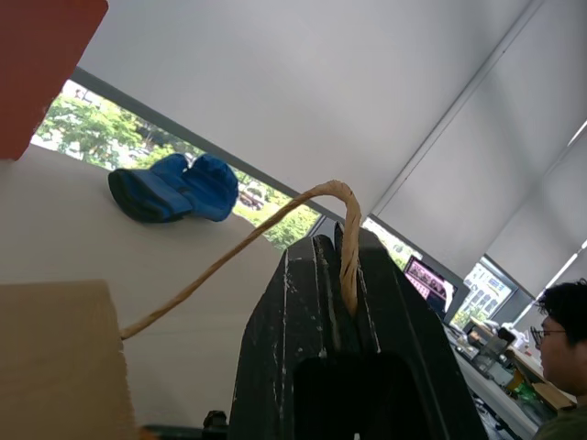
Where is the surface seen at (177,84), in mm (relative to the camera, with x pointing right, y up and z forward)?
(-261, 303, 809)

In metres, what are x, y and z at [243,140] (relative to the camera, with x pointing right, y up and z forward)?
(-0.138, 0.218, 0.996)

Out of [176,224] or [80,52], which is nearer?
[80,52]

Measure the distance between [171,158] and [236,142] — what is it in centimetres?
33.1

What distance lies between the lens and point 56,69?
405 mm

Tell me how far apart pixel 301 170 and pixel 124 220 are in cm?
75.5

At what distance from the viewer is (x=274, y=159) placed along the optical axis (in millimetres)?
1097

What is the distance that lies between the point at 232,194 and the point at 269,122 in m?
0.370

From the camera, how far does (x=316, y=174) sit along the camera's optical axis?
1249 mm

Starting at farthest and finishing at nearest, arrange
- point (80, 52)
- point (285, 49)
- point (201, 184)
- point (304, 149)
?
point (304, 149) > point (285, 49) > point (201, 184) > point (80, 52)

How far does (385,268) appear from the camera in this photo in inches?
2.67

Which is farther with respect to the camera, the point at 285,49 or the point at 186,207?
the point at 285,49

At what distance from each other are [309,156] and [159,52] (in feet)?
1.844

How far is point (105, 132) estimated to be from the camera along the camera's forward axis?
87.3 cm

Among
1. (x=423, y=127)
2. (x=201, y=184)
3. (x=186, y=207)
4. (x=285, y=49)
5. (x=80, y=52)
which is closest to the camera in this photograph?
(x=80, y=52)

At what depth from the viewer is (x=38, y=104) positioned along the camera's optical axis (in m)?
0.419

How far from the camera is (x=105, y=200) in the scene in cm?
51.6

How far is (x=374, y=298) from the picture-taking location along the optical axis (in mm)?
62

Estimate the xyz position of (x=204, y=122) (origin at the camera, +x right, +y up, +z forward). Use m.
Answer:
(-0.222, 0.242, 0.898)

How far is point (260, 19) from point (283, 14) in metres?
0.066

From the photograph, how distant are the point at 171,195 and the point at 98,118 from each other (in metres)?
0.444

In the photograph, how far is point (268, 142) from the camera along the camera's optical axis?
1050mm

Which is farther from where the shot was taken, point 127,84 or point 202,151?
point 202,151
